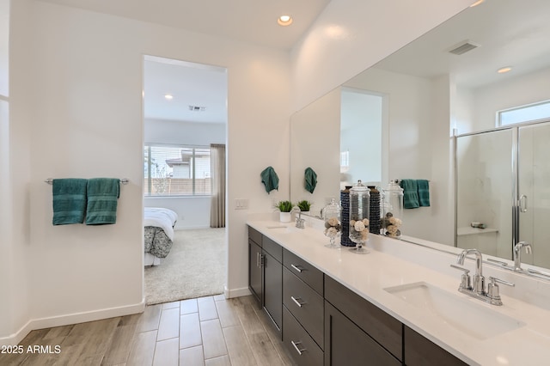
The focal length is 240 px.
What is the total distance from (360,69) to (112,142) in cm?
235

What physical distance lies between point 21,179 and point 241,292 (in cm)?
229

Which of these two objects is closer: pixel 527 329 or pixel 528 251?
pixel 527 329

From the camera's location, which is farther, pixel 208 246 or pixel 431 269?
pixel 208 246

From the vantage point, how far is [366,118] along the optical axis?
1.92 meters

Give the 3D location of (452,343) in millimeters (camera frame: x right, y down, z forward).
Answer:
(508, 459, 699)

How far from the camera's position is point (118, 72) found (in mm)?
2385

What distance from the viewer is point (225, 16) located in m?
2.38

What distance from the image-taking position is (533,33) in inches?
38.1

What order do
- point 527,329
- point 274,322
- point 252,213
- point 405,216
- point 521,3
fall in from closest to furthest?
1. point 527,329
2. point 521,3
3. point 405,216
4. point 274,322
5. point 252,213

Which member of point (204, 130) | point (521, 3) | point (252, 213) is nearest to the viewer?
point (521, 3)

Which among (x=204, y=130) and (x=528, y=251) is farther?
(x=204, y=130)

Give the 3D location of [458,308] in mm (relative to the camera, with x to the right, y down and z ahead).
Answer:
(747, 509, 993)

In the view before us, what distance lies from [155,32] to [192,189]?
486 centimetres

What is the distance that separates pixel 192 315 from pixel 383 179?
215 cm

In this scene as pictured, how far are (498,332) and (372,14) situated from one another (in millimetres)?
1929

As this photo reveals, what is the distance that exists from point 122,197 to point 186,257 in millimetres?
2126

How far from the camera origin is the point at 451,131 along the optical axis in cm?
130

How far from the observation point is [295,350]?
5.39 ft

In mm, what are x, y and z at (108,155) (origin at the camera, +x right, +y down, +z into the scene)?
(-1612, -271, 2365)

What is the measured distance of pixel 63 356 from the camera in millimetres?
1831

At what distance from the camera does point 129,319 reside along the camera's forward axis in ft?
7.66

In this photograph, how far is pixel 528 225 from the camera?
1004 mm
